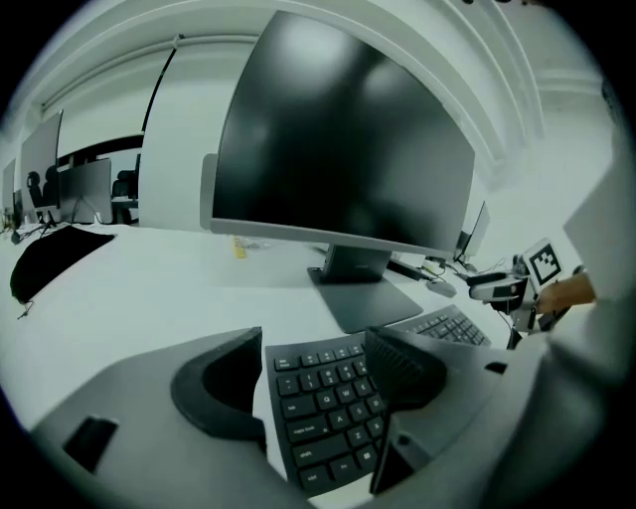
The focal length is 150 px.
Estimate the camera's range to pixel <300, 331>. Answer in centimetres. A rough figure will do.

19 centimetres

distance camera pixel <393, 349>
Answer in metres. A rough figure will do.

0.06 metres

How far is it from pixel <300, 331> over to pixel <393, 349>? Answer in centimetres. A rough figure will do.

15 centimetres

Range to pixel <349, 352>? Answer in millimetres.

146 millimetres

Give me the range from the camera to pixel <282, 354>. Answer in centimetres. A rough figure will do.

13 centimetres

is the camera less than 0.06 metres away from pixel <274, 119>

no

